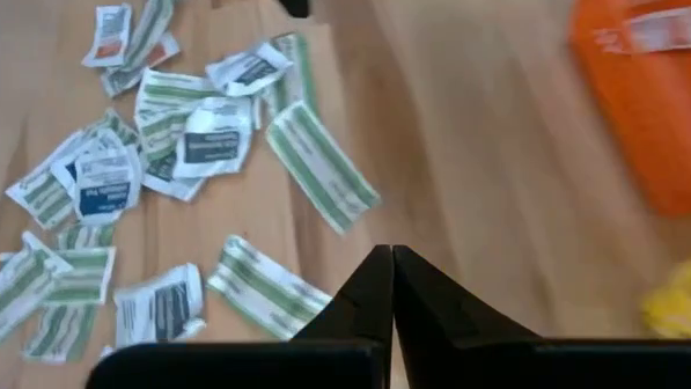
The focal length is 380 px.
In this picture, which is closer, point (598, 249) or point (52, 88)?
point (598, 249)

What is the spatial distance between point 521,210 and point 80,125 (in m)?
0.303

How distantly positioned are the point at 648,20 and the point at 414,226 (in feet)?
0.630

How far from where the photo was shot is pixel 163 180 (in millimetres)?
245

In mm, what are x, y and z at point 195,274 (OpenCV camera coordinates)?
(-89, 48, 226)

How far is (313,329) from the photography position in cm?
6.1

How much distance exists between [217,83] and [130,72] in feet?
0.247

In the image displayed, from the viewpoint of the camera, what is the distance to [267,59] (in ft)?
0.845

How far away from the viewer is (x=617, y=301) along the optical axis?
18.4cm

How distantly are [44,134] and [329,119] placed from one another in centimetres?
21.1

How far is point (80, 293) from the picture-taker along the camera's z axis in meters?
0.234

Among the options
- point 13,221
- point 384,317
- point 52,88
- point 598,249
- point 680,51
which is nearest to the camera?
point 384,317

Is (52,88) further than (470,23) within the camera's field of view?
Yes

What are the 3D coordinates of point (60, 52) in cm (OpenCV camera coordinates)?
(-22.4, -11.2, 30.1)

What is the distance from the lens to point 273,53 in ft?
0.850

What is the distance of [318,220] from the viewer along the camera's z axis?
0.737 ft

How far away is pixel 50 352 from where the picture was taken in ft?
0.739

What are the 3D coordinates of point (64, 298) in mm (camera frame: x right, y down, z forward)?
(-173, 64, 235)

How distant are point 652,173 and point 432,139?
0.391ft

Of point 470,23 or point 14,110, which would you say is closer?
point 470,23

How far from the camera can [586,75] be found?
0.725ft

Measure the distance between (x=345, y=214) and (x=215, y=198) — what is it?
8.4cm

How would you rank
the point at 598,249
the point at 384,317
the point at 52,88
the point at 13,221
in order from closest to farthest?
the point at 384,317, the point at 598,249, the point at 13,221, the point at 52,88
